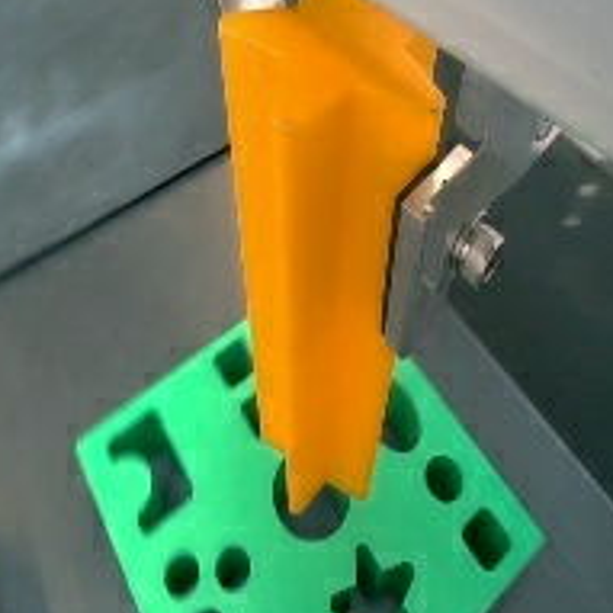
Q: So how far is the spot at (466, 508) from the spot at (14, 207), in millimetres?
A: The Euclidean distance from the spot at (466, 508) to the spot at (14, 207) measures 444 millimetres.
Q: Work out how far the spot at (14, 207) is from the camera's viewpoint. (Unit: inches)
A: The spot at (14, 207) lies at roughly 18.8 inches from the camera.
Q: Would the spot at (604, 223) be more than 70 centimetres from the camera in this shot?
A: No
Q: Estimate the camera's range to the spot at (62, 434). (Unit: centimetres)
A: From the viewpoint of this photo, the spot at (62, 434) is 40.1 centimetres away.
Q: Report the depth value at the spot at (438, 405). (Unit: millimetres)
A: The spot at (438, 405) appears at a camera distance of 362 millimetres.
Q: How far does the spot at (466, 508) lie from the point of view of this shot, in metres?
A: The distance from the camera to the spot at (466, 508) is 0.326 metres.
